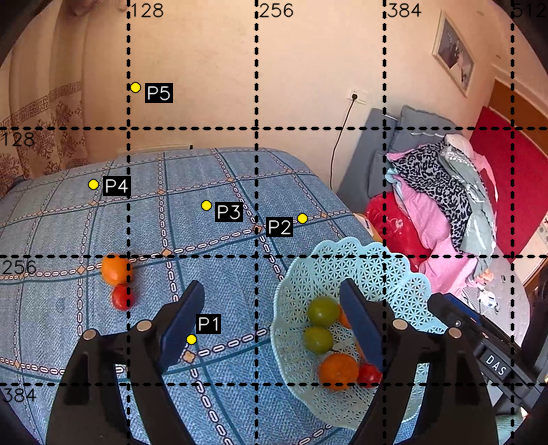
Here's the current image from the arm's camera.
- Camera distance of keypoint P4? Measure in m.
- 0.286 m
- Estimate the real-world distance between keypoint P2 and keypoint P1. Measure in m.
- 0.239 m
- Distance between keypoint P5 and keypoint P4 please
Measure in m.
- 0.719 m
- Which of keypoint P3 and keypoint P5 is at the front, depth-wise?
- keypoint P3
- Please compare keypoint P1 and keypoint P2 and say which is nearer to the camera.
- keypoint P1
